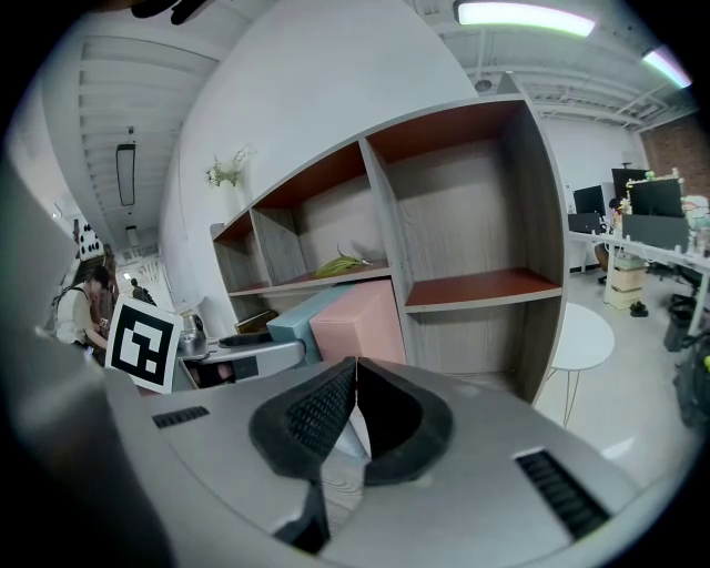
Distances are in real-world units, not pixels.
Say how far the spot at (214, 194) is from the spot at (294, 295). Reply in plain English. Measured point to point, the spot at (214, 194) and the spot at (294, 295) are 29.3 inches apart.
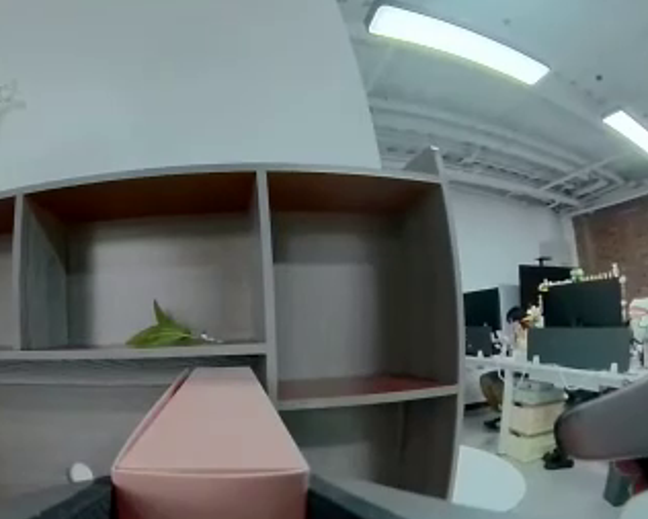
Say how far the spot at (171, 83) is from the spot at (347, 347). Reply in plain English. Measured point to point, the spot at (171, 83) and the spot at (347, 347) are 22.2 inches apart.
